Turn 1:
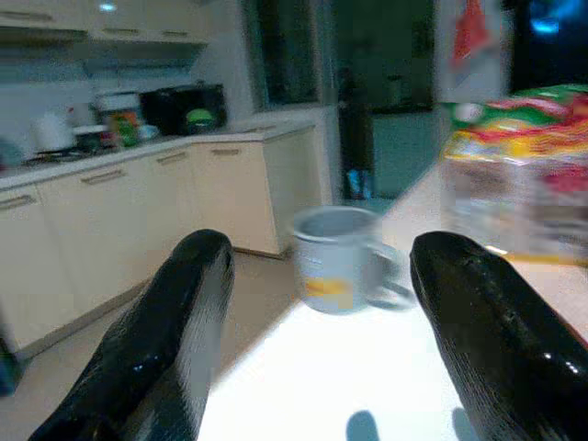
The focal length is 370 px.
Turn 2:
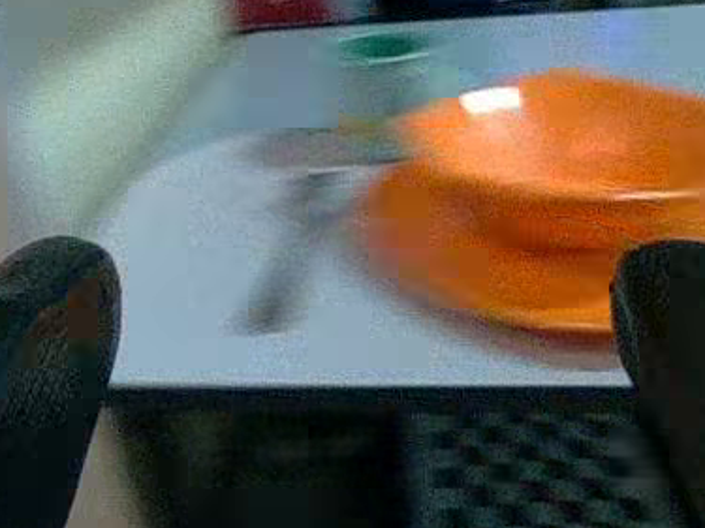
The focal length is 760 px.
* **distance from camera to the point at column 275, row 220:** 50.2 centimeters
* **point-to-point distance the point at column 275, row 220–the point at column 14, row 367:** 43.5 centimeters
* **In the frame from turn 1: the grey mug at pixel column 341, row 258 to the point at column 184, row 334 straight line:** 26.1 centimeters
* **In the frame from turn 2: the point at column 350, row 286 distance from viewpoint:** 43.0 centimeters
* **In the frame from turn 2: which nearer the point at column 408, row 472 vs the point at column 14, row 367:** the point at column 14, row 367
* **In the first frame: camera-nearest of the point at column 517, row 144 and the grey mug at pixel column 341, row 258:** the grey mug at pixel column 341, row 258
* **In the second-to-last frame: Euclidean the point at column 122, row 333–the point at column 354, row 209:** 31.4 centimeters
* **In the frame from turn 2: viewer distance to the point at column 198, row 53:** 80.7 centimeters
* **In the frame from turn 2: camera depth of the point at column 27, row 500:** 7.2 centimeters
